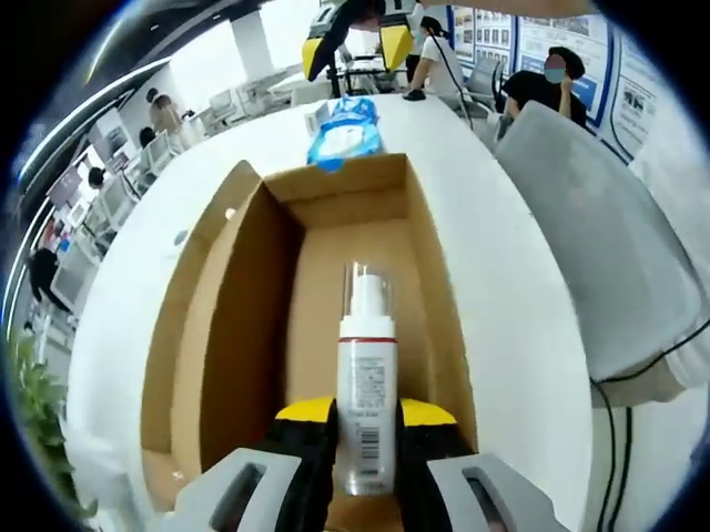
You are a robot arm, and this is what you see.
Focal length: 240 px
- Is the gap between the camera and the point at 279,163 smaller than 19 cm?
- no
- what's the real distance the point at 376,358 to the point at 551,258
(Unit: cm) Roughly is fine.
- around 28 cm
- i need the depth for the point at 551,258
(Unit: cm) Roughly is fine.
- around 23 cm
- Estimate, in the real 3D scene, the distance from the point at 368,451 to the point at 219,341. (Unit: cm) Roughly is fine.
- around 12 cm
